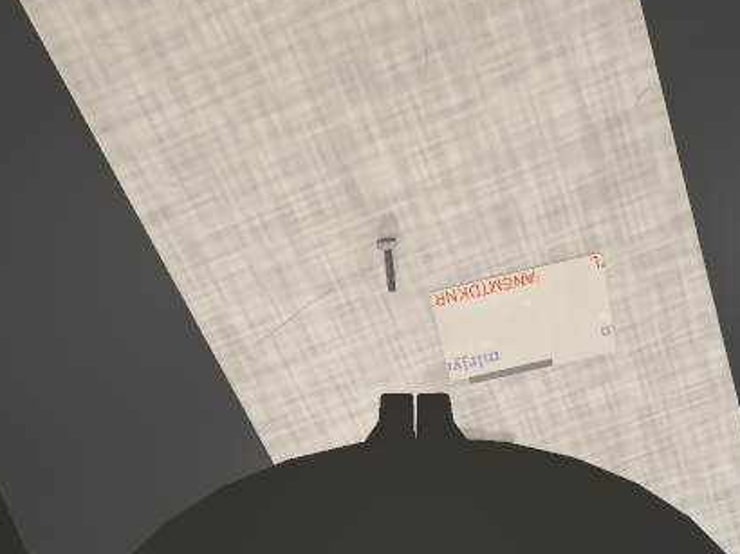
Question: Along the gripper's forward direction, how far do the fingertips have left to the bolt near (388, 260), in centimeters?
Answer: 11

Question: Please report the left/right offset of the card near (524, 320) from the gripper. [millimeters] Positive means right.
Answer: 57

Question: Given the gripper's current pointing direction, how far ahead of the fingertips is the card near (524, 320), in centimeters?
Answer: 11

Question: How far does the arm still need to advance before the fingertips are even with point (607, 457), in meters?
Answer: 0.11

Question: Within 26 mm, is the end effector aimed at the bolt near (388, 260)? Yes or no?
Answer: yes

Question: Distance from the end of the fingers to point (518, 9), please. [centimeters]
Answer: 17

